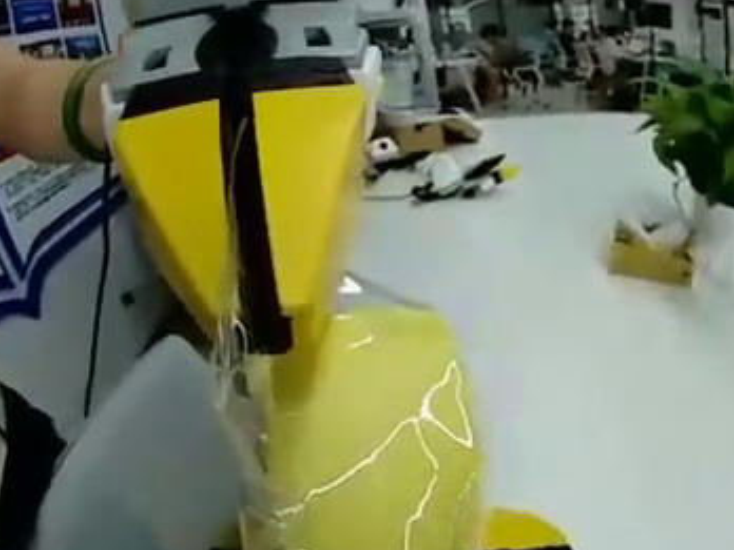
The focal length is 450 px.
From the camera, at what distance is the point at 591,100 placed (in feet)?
16.48

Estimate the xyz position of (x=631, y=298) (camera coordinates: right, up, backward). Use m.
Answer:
(0.372, -0.027, -0.549)

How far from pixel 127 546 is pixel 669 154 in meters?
0.85

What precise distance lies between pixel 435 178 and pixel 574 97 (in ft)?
17.59

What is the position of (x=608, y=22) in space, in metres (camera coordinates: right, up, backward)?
(3.005, 3.344, -4.430)

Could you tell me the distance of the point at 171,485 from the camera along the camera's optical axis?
13.54 inches

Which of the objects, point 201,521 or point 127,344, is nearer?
point 201,521

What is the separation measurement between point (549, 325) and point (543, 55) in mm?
5806

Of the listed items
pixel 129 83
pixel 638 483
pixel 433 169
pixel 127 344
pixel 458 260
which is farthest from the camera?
pixel 127 344

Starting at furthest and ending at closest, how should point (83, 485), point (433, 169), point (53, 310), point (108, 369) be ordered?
point (108, 369) > point (53, 310) > point (433, 169) > point (83, 485)

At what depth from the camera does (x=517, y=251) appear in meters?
0.71

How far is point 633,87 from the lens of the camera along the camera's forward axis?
459.5cm

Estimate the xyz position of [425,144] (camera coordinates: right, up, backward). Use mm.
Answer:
(164, 381, -1246)

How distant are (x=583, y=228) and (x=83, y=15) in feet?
7.43

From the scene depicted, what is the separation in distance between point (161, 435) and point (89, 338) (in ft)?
4.99

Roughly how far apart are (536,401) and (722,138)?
1.433 ft

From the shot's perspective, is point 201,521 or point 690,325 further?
point 690,325

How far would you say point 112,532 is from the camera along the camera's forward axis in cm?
27.7

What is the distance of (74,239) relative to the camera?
1.51 m

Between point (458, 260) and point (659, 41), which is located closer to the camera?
point (458, 260)

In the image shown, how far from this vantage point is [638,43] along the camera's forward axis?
14.233ft

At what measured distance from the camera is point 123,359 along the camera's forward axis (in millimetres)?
1780

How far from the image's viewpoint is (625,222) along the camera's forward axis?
0.60 meters
